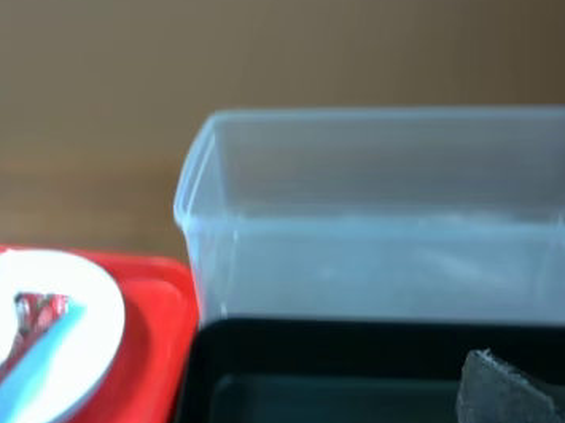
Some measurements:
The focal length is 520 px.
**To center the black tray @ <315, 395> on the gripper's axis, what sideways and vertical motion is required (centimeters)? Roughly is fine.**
Shift 6 centimeters right and 17 centimeters down.

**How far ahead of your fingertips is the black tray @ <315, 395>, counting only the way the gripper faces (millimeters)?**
152 millimeters.

